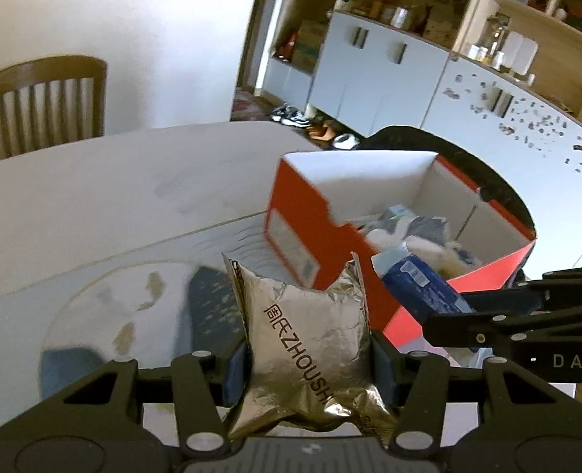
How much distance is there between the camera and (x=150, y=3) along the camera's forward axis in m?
0.937

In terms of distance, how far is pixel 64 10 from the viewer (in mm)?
763

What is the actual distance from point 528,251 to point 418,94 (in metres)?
1.894

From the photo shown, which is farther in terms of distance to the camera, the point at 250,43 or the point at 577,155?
the point at 250,43

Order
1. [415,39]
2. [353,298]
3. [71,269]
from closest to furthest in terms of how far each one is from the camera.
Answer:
[353,298], [71,269], [415,39]

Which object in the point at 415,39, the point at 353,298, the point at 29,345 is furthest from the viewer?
the point at 415,39

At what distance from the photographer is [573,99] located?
1.460m

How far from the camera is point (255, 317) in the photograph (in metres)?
0.135

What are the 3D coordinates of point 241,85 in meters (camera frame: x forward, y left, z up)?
(3.200, 0.488, 1.444)

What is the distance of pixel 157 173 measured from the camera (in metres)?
0.497

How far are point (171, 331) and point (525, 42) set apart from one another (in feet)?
7.716

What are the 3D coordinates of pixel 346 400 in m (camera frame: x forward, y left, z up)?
(0.117, -0.019, -0.058)

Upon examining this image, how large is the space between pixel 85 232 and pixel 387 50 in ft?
7.412

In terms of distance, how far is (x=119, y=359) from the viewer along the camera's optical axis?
0.272m

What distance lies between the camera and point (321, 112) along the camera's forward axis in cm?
277.1

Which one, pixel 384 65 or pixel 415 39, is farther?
pixel 384 65

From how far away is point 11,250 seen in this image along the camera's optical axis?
0.321 meters

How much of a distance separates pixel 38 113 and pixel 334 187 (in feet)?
3.429

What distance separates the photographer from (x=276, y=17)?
8.842 feet

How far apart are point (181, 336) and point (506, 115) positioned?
1.972 m

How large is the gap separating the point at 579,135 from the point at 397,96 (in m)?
1.172

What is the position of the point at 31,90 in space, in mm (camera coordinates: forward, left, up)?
(835, 822, 466)

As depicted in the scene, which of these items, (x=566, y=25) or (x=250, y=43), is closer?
(x=566, y=25)
